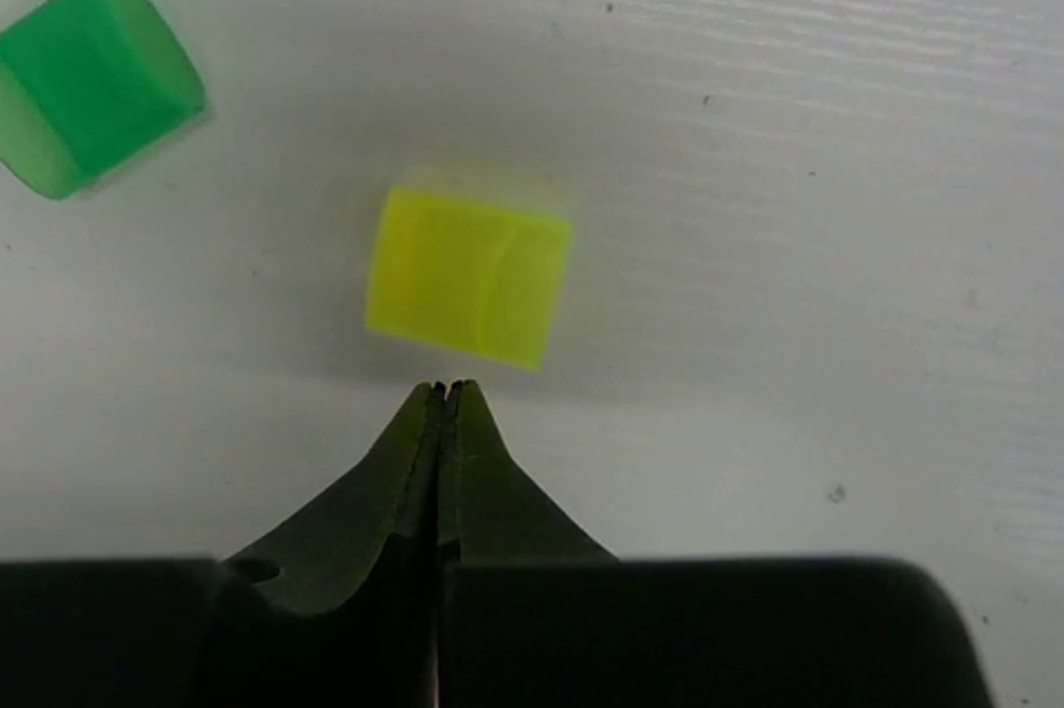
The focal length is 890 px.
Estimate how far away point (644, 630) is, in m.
0.032
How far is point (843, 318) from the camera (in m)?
0.156
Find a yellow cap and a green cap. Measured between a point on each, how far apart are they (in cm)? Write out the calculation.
Yellow cap: pixel (468, 273), depth ≈ 15.0 cm
Green cap: pixel (70, 90), depth ≈ 13.7 cm
Gap in the image plane ≈ 6.8 cm
Depth gap = 15.0 − 13.7 = 1.3 cm
Distance = √(gap in the image plane² + depth gap²) = √(6.8² + 1.3²) = 6.9 cm
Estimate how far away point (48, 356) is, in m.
0.176
